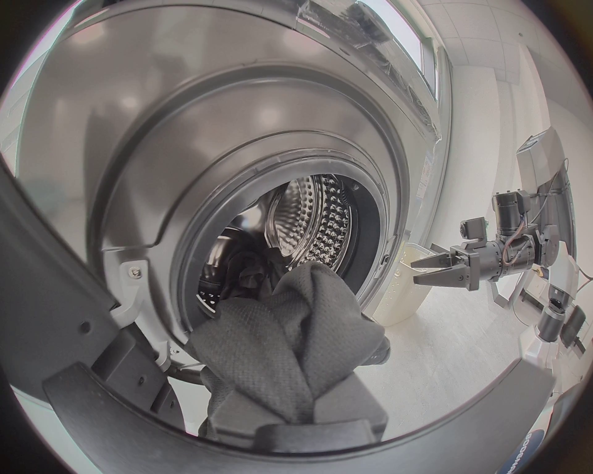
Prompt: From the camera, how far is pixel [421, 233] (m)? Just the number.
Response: 1.693

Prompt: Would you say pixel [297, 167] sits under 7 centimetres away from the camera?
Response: No

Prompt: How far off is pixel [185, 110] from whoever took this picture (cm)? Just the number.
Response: 6.6

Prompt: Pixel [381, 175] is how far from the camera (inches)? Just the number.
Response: 7.4

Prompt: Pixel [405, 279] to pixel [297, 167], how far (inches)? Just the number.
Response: 25.8

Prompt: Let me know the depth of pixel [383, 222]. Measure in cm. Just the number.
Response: 23.5

